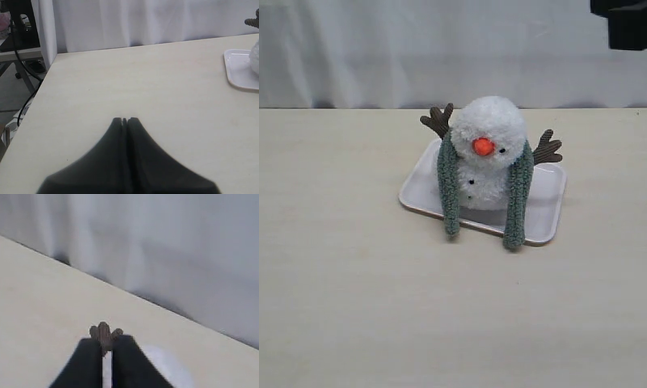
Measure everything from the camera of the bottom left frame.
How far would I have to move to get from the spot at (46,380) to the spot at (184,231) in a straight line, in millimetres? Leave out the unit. 308
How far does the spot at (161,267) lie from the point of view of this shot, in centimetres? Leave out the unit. 68.3
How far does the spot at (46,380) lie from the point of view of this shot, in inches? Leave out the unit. 22.8
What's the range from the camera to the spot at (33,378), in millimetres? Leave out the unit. 579
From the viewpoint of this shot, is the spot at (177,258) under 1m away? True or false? True.
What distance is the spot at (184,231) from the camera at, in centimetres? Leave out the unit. 61.9
